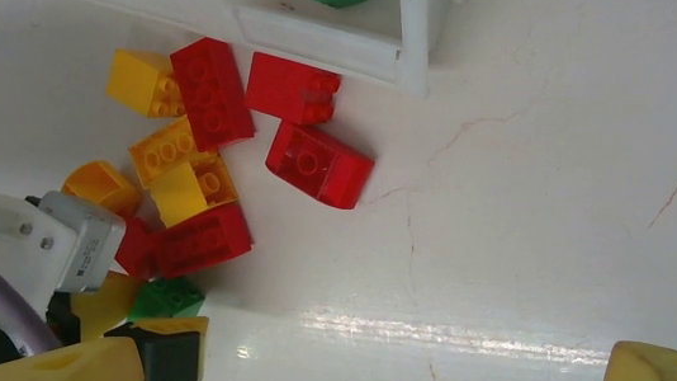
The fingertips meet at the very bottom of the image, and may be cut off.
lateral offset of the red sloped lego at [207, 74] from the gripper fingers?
0.100 m to the left
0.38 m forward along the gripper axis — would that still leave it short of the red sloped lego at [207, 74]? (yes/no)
no
